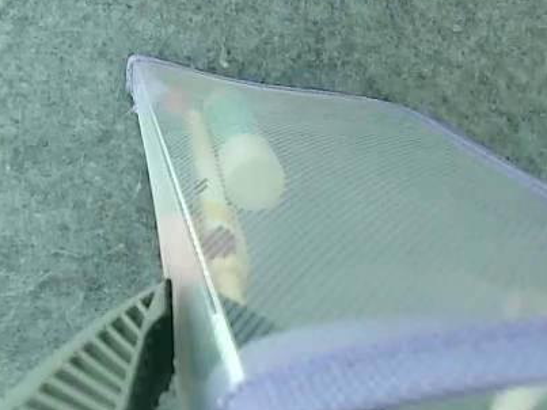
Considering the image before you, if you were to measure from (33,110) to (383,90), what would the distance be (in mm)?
145

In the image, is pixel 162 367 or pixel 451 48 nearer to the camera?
pixel 162 367

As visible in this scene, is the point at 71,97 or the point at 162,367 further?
the point at 71,97

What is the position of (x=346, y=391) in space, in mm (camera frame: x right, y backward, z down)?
(11, -94, 28)

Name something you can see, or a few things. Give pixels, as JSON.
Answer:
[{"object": "white round-ended stick", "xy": [253, 170]}, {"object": "purple-trimmed pouch", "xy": [403, 215]}]

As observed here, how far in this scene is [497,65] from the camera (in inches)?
11.10

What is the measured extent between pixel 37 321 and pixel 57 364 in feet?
0.499

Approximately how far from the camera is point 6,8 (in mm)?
220

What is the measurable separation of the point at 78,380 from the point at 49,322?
15.8cm

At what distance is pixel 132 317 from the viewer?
12.2cm

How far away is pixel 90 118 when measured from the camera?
234 mm

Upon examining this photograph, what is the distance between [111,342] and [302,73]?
171 millimetres

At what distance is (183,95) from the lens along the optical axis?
224mm

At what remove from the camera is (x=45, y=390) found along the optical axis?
95mm

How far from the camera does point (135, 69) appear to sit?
9.13 inches

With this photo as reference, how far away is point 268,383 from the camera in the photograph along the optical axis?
0.312 ft

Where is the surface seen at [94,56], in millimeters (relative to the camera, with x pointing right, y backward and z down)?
(-69, -231, -57)
